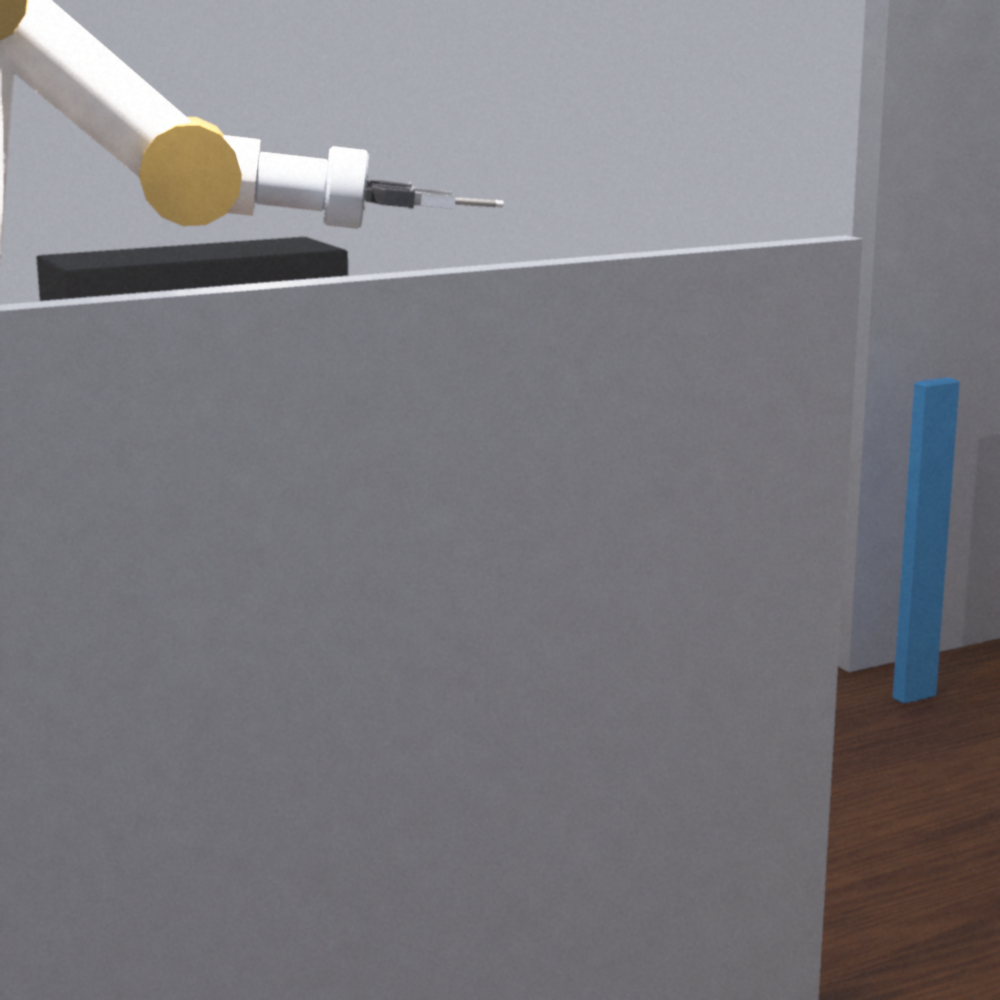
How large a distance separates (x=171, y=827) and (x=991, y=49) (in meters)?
2.603

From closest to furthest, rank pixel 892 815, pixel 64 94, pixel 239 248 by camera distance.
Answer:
1. pixel 64 94
2. pixel 892 815
3. pixel 239 248

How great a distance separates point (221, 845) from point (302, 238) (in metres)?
2.773

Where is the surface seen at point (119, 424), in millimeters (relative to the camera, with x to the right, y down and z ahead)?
(-231, -46, 1040)

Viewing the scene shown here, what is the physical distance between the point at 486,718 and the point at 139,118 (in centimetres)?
82.3

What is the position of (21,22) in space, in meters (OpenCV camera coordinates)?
(-0.465, -0.464, 1.668)

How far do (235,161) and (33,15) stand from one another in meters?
0.238

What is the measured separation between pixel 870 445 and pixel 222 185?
1870 millimetres

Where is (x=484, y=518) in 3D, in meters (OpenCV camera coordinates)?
(-0.011, 0.013, 1.179)

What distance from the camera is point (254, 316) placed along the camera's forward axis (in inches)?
41.87

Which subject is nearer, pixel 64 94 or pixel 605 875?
pixel 605 875

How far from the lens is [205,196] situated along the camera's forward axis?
1.755 metres

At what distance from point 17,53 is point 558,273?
78.7cm

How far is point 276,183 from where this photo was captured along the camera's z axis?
5.858 ft

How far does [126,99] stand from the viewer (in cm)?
172.3

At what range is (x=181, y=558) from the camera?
42.57 inches

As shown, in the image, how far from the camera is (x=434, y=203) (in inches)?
71.07

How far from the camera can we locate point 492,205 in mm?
1850

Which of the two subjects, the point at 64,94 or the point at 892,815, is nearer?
the point at 64,94

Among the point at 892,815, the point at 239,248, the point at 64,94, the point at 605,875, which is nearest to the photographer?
the point at 605,875

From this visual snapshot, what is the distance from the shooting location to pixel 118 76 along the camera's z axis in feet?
5.646

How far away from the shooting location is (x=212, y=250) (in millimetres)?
3614

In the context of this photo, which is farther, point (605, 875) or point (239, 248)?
point (239, 248)
